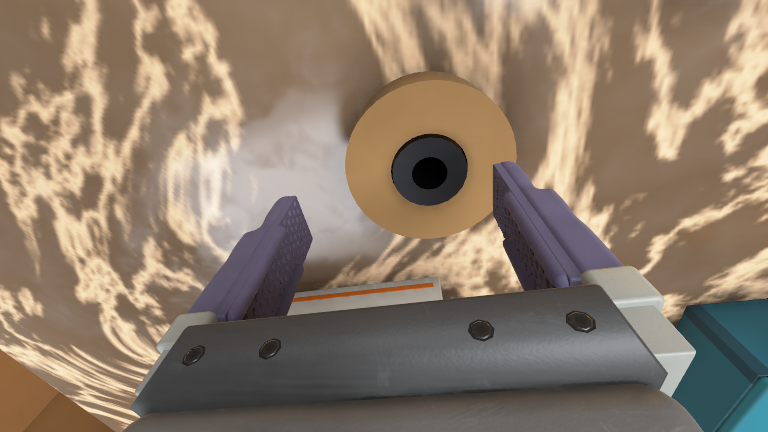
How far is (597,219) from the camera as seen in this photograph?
247 millimetres

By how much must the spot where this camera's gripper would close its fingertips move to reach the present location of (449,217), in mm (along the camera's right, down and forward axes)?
(40, 7, 56)

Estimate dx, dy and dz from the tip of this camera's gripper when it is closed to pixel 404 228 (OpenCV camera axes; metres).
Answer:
(0.009, 0.015, 0.063)

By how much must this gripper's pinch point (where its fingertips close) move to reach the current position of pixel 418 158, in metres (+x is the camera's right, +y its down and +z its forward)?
(0.015, -0.029, 0.030)

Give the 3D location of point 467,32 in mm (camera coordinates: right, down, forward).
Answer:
(50, -109, 181)

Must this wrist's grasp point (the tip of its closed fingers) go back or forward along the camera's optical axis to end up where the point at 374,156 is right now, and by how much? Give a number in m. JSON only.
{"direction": "forward", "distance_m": 0.035}

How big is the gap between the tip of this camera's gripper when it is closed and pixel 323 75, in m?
0.10

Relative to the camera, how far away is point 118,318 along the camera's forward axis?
33.9cm

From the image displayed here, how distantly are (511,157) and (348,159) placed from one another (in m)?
0.10

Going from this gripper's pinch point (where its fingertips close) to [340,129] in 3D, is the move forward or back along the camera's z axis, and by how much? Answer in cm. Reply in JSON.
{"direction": "forward", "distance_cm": 6.2}

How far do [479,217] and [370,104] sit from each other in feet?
0.34

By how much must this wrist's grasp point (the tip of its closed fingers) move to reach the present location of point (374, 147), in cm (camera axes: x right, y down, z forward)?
(-1.1, -3.6, 3.2)

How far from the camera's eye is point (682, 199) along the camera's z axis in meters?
0.23

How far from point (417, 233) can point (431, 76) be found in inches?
4.02

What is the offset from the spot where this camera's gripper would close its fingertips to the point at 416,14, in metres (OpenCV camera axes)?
(0.013, -0.111, 0.024)

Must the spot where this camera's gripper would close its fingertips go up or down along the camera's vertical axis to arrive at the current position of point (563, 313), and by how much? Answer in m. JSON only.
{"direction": "down", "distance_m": 0.024}

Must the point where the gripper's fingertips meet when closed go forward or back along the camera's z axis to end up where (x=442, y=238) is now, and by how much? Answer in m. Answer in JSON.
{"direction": "forward", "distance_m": 0.109}

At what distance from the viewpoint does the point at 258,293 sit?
4.23 inches

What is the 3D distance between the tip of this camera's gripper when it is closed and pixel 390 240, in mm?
116

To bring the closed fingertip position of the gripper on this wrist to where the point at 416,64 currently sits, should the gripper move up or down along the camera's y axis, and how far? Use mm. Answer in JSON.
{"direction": "up", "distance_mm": 89}
